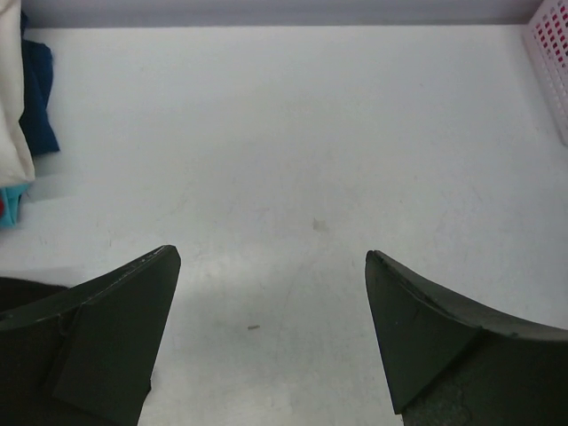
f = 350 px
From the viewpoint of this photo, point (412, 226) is 0.411 m away.
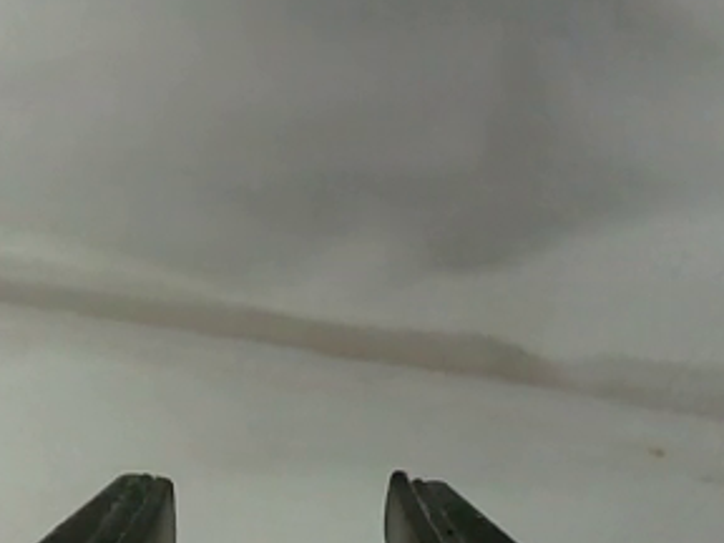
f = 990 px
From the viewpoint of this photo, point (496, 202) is 0.182 m away.
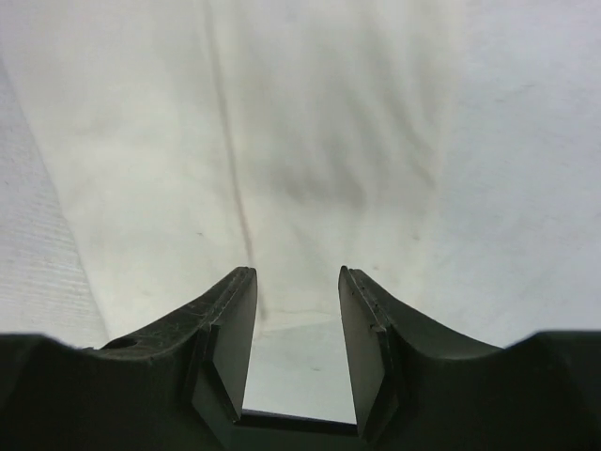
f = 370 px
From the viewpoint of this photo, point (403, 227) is 0.250 m away.
